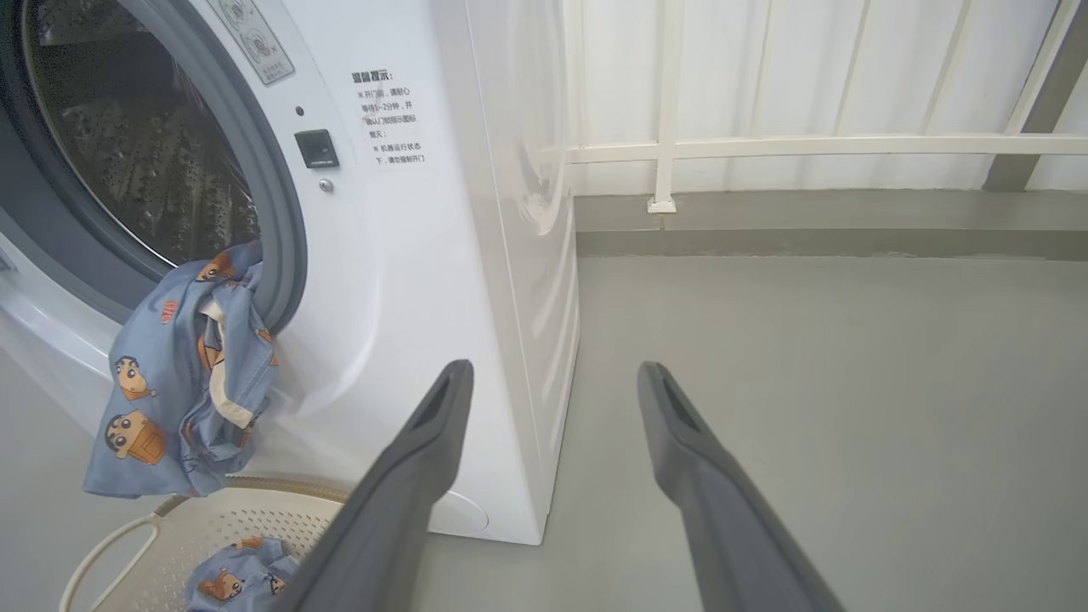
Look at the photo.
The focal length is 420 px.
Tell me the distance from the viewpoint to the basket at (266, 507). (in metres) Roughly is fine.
It's about 0.47 metres away.

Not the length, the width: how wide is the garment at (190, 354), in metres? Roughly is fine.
I'd say 0.14 metres.

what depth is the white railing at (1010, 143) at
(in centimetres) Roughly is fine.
Around 83 centimetres.

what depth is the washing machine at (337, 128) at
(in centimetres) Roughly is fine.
Roughly 24 centimetres.

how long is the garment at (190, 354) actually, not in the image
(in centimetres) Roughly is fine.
Best guess, 21 centimetres.

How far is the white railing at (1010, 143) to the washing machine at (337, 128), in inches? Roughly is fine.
I get 51 inches.

